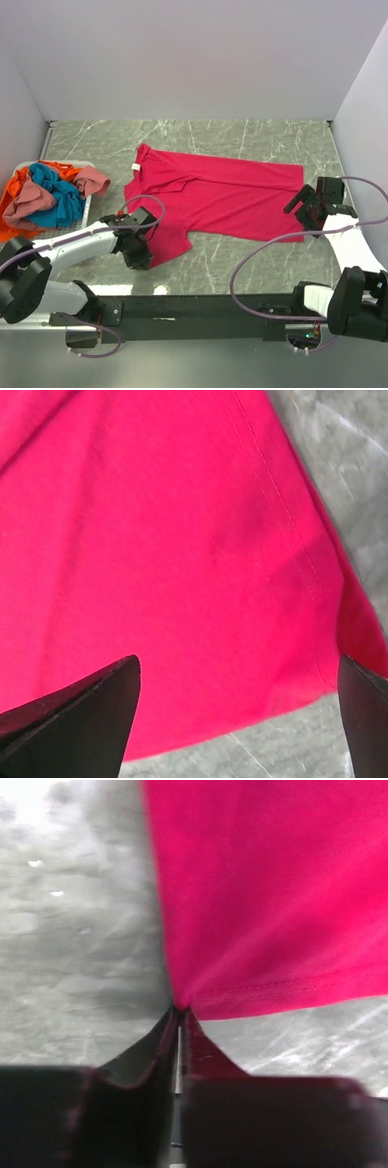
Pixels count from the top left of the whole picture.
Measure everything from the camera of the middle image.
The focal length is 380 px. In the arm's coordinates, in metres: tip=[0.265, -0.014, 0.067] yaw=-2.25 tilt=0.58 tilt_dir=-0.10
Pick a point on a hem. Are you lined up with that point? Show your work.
Hem: pixel (305, 551)
Where the gripper would land: (278, 615)
Offset right in the image: about 0.012 m
Offset up in the image: about 0.034 m
Image right, in the arm's axes = (cos(yaw), sin(yaw)) = (cos(-2.25), sin(-2.25)) = (-0.628, -0.778)
Image up, in the arm's axes = (-sin(yaw), cos(yaw)) = (0.778, -0.628)
Move = offset right * image right + offset up * image up = 0.012 * (-0.628, -0.778) + 0.034 * (0.778, -0.628) = (0.019, -0.031) m
Goal = tip + move = (0.265, -0.014) + (0.019, -0.031) = (0.284, -0.045) m
Distance to move = sqrt(0.019^2 + (-0.031)^2) = 0.036 m
Lined up (within 0.02 m)? 0.036 >= 0.02, so no
